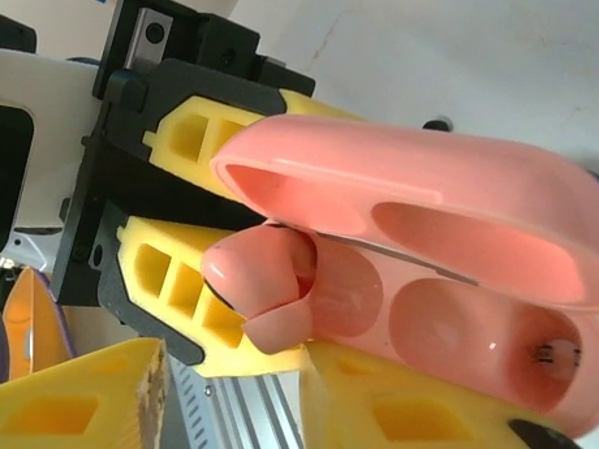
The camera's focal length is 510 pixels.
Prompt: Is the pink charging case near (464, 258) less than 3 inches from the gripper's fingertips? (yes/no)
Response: Yes

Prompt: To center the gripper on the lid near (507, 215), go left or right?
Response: Right

